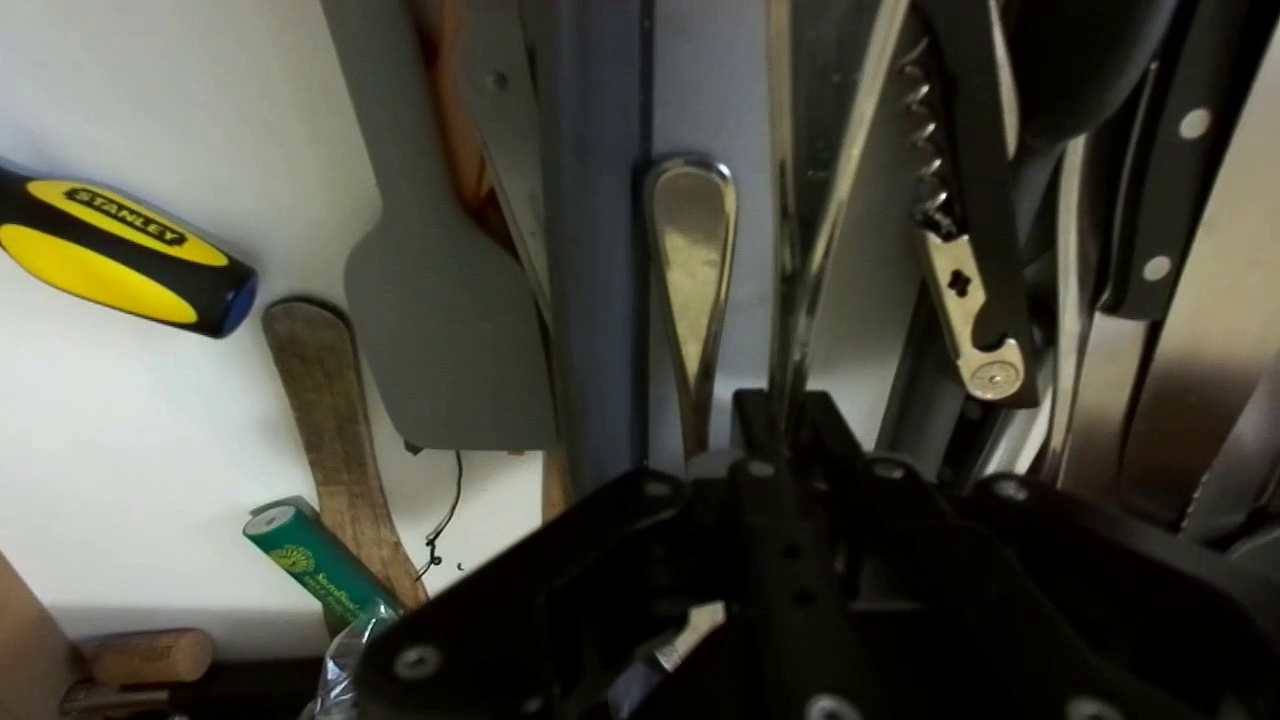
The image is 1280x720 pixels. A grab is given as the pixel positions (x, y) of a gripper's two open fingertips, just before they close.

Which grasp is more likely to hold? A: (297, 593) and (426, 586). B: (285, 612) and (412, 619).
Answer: A

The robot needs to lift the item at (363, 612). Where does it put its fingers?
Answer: [[286, 582], [425, 582]]

